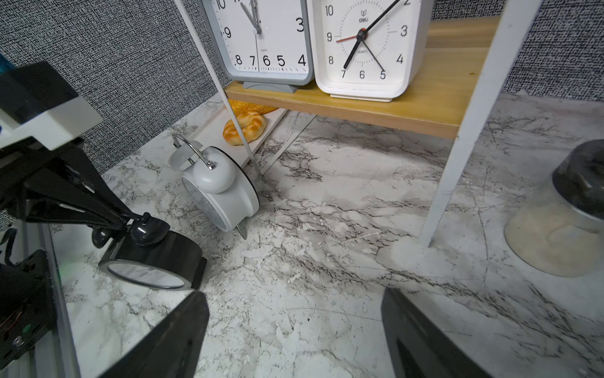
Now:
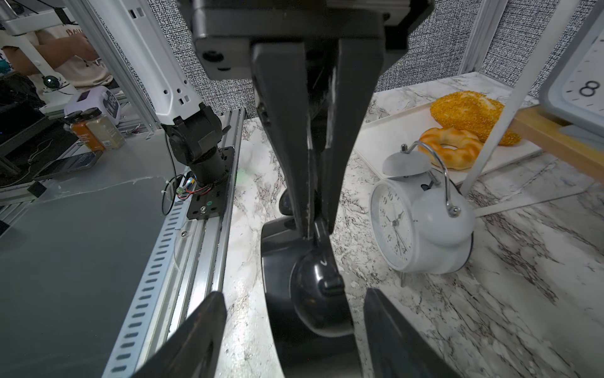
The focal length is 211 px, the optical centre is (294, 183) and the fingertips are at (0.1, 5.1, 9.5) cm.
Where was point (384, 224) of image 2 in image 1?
[205, 206]
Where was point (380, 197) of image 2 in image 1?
[191, 189]
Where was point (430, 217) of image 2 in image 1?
[204, 178]
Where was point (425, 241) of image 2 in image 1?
[215, 195]
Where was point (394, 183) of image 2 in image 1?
[182, 172]
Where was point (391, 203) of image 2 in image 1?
[195, 188]
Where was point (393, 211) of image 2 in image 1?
[199, 193]
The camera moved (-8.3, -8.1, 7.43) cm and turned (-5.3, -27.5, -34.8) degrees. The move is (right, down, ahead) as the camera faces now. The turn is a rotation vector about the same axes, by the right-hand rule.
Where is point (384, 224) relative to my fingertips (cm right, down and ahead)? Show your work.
Same point in image 1: (205, 206)
Lens distortion: small
Corrected for the turn = (205, 206) rotated by (5.3, 27.5, 34.8) degrees = (314, 164)
Shift in x = 314 - 384 = -70 px
Pixels from centre = 314 - 294 = 20 px
Depth = (focal length · move right - pixels from centre · move ahead) / shift = (211 · (-8.3) - 20 · 7.43) / (-70) = (-1751.3 - 148.6) / (-70) = -1899.9 / (-70) = 27.1 cm
Right of the camera ≈ 11.6 cm
Down from the camera ≈ 4.9 cm
From the fingertips = (right, down, depth) - fingertips = (11.6, 4.9, 27.1) - (0.1, 5.1, 9.5) = (11.5, -0.2, 17.6) cm
Between the fingers? no
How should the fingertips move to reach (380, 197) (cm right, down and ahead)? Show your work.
Same point in image 1: (191, 189)
Lens distortion: small
Corrected for the turn = (191, 189) rotated by (5.3, 27.5, 34.8) degrees = (312, 144)
Shift in x = 312 - 380 = -68 px
Pixels from centre = 312 - 294 = 18 px
Depth = (focal length · move right - pixels from centre · move ahead) / shift = (211 · (-8.3) - 18 · 7.43) / (-68) = (-1751.3 - 133.74) / (-68) = -1885.04 / (-68) = 27.7 cm
Right of the camera = (x - centre x) · depth / focal length = (380 - 294) · 27.7 / 211 = 11.3 cm
Down from the camera = (y - centre y) · depth / focal length = (197 - 183) · 27.7 / 211 = 1.8 cm
From the fingertips = (right, down, depth) - fingertips = (11.3, 1.8, 27.7) - (0.1, 5.1, 9.5) = (11.2, -3.3, 18.2) cm
Between the fingers? no
